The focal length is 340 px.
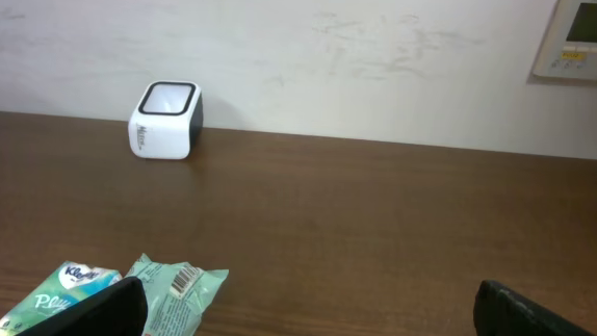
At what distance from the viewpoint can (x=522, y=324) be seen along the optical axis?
0.07m

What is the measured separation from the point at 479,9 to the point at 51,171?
67.7cm

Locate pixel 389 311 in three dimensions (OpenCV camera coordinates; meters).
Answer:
(0.082, 0.129, 0.297)

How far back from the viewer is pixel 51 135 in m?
0.59

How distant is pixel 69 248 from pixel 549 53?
70.9 cm

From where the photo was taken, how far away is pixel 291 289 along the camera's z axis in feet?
1.03

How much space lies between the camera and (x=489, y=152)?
0.61 meters

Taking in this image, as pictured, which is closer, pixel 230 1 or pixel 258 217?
pixel 258 217

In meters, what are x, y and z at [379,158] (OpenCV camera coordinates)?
(0.138, -0.016, 0.570)

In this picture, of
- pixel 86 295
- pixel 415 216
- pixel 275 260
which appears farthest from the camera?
pixel 415 216

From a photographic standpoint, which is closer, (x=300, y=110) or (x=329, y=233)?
(x=329, y=233)

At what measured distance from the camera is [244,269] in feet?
1.10

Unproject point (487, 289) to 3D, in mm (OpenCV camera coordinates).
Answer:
(50, 32, 87)

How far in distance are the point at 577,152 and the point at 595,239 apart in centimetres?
28.2

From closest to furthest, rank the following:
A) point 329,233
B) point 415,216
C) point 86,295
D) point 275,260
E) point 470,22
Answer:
1. point 86,295
2. point 275,260
3. point 329,233
4. point 415,216
5. point 470,22

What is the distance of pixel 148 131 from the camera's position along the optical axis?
0.51 meters

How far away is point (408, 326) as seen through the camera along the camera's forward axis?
0.28 meters

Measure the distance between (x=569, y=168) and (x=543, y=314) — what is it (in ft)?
2.18

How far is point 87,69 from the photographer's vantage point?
621mm

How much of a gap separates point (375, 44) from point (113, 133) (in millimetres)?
480

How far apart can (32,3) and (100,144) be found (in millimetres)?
261

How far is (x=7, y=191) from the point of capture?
434 millimetres

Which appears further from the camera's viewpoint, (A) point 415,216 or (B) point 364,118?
(B) point 364,118
